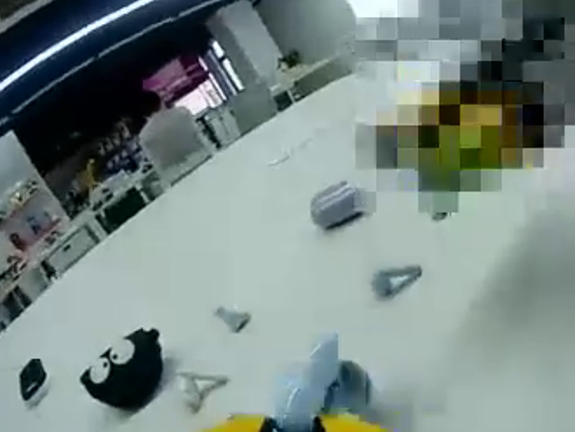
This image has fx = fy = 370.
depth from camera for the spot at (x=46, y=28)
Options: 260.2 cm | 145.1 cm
260.2 cm
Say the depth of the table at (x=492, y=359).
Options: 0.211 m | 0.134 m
0.134 m
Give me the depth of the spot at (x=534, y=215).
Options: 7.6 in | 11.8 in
7.6 in
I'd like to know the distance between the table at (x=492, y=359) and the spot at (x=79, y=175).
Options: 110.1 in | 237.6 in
237.6 in
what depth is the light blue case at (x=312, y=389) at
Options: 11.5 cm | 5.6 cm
11.5 cm
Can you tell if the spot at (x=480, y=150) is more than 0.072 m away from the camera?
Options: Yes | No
Yes
